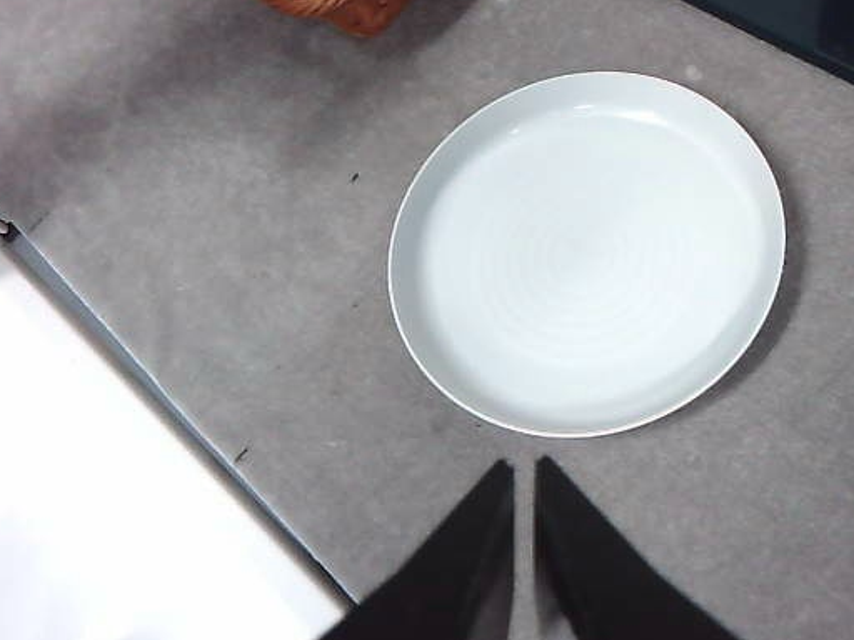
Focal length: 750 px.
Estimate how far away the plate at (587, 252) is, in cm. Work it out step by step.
True size ~ 18.6 cm
Edge pixels: (389, 255), (784, 255)
Size in the image = 784 - 389 = 395 px
Depth = focal length * true size / size in the image = 750 * 18.6 / 395 = 35.3 cm
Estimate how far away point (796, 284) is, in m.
0.33
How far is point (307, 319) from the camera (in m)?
0.39
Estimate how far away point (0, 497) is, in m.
0.41
